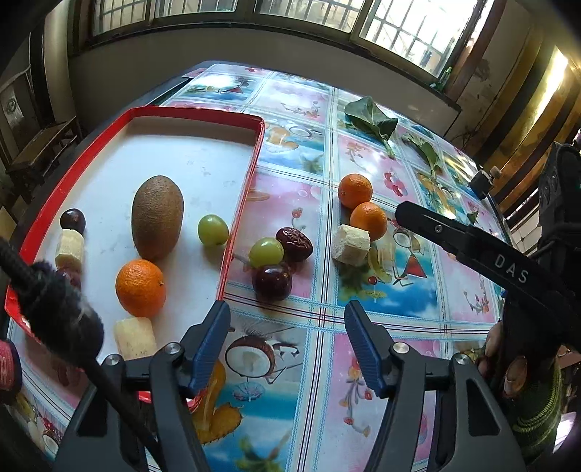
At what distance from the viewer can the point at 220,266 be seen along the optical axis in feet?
0.519

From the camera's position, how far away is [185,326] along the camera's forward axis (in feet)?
0.426

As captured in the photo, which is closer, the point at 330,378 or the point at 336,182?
the point at 330,378

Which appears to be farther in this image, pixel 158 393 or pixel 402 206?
pixel 402 206

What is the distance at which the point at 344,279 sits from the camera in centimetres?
18.1

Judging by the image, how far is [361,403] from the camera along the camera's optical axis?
12.7 centimetres

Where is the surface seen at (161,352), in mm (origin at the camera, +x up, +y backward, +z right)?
(-41, -68, -49)

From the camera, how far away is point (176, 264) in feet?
0.490

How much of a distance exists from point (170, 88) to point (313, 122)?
0.930 ft

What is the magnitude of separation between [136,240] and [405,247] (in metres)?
0.245

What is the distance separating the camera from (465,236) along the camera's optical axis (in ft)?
0.292

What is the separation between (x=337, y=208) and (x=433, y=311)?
5.78 inches

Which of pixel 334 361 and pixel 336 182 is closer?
pixel 334 361

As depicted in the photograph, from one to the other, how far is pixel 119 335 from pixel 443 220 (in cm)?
19.9

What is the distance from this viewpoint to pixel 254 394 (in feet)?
0.392

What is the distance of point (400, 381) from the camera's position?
5.6cm

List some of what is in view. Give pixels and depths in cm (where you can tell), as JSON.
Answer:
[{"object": "dark plum", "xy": [272, 283], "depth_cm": 14.4}, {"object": "red tray", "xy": [247, 182], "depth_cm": 17.2}, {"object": "desk", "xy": [360, 382]}]

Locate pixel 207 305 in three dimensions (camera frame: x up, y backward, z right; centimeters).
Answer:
(-4.1, -14.1, -5.4)
